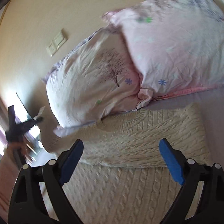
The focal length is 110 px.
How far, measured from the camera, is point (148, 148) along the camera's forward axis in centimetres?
21.1

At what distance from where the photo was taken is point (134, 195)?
121mm

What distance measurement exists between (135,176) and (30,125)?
350 millimetres

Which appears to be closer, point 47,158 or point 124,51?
point 124,51

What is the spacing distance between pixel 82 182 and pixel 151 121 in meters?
0.237

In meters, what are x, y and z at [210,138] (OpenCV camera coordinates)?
(0.175, 0.048, 0.127)

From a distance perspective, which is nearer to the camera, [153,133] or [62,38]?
[153,133]

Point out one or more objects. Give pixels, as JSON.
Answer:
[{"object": "cream cable-knit sweater", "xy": [139, 138]}, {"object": "sleeve cuff", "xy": [42, 110]}]

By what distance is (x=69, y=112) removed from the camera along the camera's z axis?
488 mm

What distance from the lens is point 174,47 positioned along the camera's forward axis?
0.209m

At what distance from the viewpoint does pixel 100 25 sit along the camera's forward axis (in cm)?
35.6

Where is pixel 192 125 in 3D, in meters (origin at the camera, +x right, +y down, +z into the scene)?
(0.165, 0.028, 0.172)

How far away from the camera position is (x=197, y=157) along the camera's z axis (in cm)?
11.6

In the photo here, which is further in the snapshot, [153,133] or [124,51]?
[124,51]

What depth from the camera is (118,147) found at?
27.1 cm

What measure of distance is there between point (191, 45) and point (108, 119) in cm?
37.7

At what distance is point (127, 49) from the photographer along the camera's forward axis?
12.46 inches

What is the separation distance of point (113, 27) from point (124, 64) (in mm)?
176
